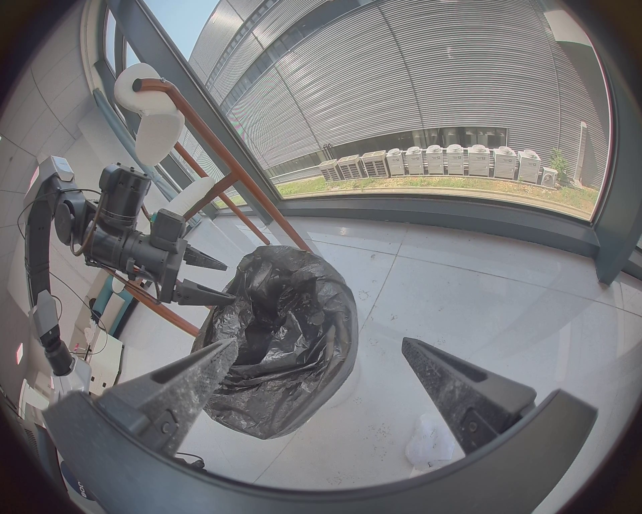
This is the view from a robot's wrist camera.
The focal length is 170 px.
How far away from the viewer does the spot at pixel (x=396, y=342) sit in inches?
13.6
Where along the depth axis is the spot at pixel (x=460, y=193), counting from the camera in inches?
17.1
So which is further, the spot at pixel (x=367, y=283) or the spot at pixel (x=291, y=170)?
spot at pixel (x=291, y=170)
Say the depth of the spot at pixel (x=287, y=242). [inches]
32.0
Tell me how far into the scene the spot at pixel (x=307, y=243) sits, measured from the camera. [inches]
28.6
